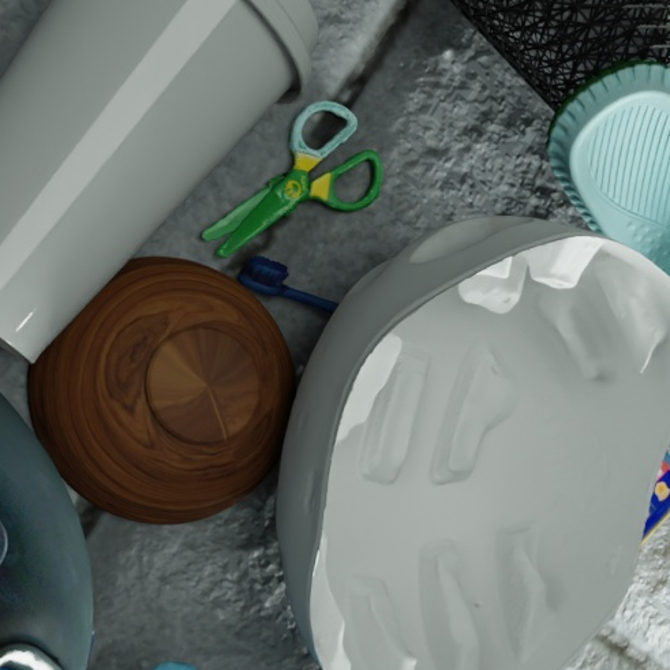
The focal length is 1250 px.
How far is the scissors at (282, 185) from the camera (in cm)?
72.3
